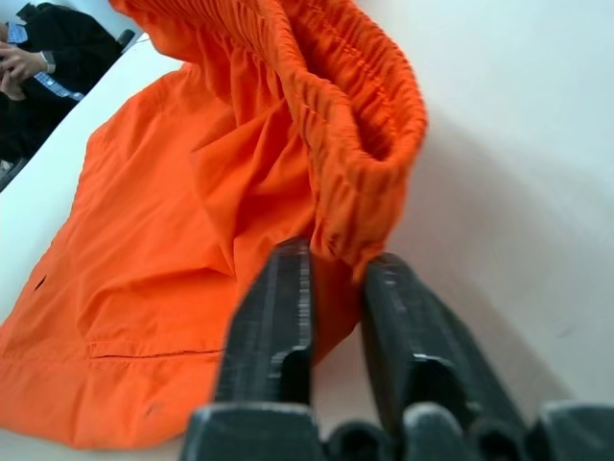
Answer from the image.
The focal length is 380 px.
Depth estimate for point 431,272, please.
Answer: 12.5 cm or so.
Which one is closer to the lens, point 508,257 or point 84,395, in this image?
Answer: That would be point 508,257.
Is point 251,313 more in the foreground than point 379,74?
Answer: yep
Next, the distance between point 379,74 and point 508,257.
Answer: About 6.7 cm apart.
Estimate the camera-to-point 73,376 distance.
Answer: The depth is 18.7 cm.
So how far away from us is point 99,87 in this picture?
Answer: The depth is 59.2 cm.
